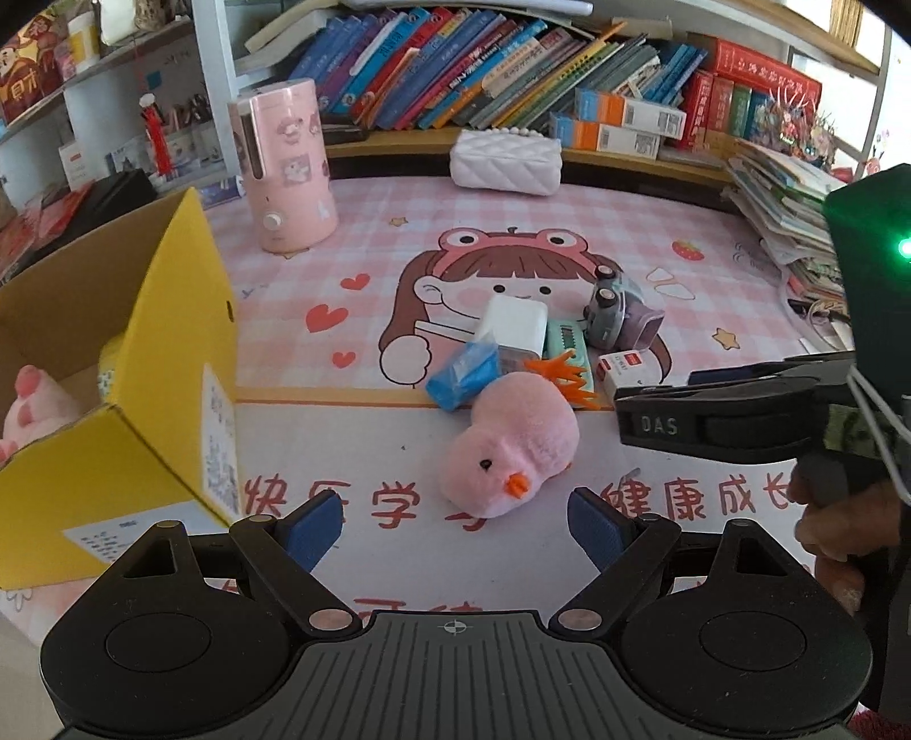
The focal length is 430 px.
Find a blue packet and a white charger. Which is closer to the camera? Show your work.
Blue packet: at (463, 376), depth ≈ 22.5 cm
White charger: at (516, 325), depth ≈ 26.0 cm
Depths: 22.5 < 26.0
Closer to the camera: blue packet
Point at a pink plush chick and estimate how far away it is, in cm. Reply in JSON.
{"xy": [513, 447], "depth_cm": 18.3}
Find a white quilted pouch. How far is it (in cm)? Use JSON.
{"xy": [504, 163], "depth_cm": 40.6}
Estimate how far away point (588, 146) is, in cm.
46.3
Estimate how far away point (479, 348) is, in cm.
23.4
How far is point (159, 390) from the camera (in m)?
0.143
